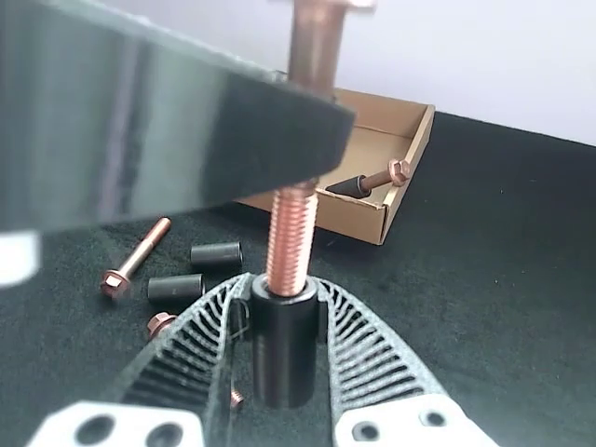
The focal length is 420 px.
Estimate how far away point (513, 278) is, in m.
0.287
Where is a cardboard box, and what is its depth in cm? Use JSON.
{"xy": [392, 128], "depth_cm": 40.7}
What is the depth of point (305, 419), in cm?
21.8
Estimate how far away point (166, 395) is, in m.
0.082
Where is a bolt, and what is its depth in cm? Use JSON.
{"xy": [116, 279], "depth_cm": 26.9}
